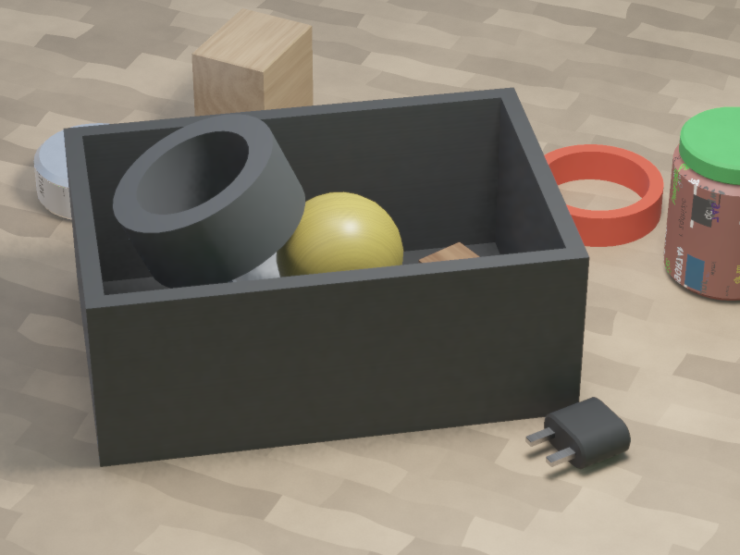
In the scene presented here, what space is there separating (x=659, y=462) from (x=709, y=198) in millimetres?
191

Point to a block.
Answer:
[253,66]

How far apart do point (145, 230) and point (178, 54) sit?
460 millimetres

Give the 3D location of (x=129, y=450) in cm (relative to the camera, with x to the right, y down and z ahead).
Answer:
(-14.6, 10.5, 136.6)

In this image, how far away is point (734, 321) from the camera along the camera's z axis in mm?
1491

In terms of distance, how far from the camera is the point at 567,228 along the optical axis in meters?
1.367

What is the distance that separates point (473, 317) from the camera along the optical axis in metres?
1.353

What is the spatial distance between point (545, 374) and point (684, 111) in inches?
15.36

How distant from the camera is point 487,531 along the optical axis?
52.08 inches

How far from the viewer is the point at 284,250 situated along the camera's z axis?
1.375 m

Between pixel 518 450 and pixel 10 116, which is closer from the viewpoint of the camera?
pixel 518 450

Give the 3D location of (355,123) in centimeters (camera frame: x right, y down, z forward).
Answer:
(-0.9, -10.2, 148.3)

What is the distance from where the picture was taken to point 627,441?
136.8 cm

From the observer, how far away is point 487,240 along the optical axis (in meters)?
1.558

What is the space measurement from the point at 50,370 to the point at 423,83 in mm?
436

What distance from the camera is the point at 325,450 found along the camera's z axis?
1.382 m

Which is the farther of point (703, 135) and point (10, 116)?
point (10, 116)

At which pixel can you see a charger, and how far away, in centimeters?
[583,434], 135.9 centimeters

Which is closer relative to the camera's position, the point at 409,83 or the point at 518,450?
the point at 518,450
